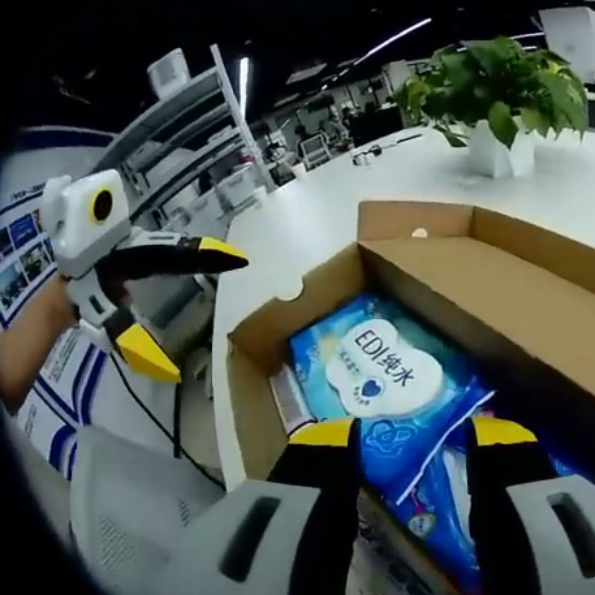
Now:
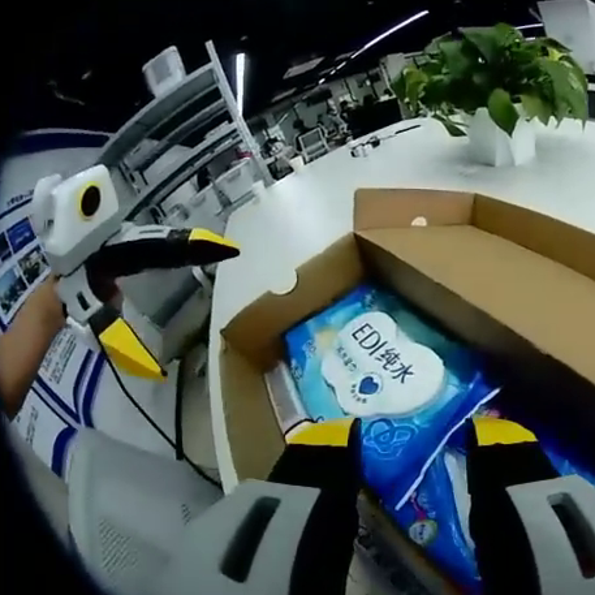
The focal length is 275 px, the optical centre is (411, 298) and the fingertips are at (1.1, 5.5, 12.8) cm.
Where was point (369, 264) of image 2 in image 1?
[371, 274]
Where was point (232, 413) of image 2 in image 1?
[239, 414]
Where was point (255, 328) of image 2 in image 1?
[262, 333]
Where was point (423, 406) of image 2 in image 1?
[423, 408]
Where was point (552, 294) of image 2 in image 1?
[546, 304]
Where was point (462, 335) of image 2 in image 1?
[459, 340]
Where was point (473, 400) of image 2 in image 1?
[469, 402]
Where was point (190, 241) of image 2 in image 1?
[200, 250]
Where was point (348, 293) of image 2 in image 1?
[350, 301]
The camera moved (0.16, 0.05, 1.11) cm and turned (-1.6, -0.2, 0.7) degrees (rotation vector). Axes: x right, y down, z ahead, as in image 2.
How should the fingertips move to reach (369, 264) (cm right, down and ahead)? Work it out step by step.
Same point in image 1: (371, 274)
Lens distortion: small
Without the rotation = (371, 274) rotated by (1.6, 0.2, -0.7) degrees = (372, 267)
Shift in x = 372 - 369 = 3 px, too small to triangulate
Depth ≈ 24.3 cm
Right of the camera = (x - centre x) × depth / focal length = (369 - 411) × 24.3 / 275 = -3.7 cm
Down from the camera = (y - centre y) × depth / focal length = (264 - 298) × 24.3 / 275 = -3.0 cm
Offset = (right, down, depth) - fingertips = (-3.7, -3.0, 24.3) - (1.1, 5.5, 12.8) = (-4.8, -8.5, 11.5) cm
Would the fingertips close on that exact spot? no
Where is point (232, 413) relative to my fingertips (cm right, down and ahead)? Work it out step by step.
Same point in image 1: (239, 414)
Lens distortion: too large to triangulate
Depth ≈ 13.7 cm
Right of the camera ≈ -11.4 cm
Down from the camera ≈ 7.3 cm
Offset = (right, down, depth) - fingertips = (-11.4, 7.3, 13.7) - (1.1, 5.5, 12.8) = (-12.5, 1.8, 0.9) cm
Would the fingertips close on that exact spot? no
